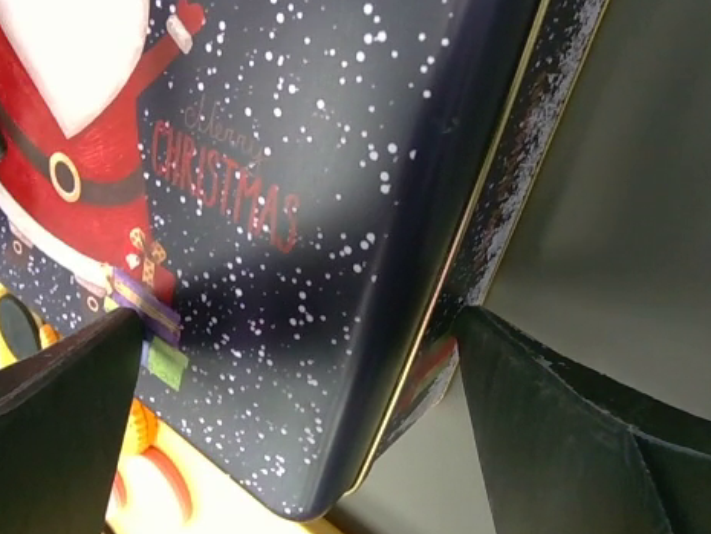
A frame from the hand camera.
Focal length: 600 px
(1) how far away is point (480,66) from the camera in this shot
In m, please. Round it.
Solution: 0.08 meters, roughly.
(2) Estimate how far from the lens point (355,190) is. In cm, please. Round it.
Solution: 10 centimeters, roughly.
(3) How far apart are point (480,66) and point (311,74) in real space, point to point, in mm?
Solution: Looks like 27 millimeters.
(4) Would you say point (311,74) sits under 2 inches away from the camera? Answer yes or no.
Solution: No.
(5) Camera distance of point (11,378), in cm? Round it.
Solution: It's about 9 centimeters away.
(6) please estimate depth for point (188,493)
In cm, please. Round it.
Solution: About 29 centimeters from the camera.
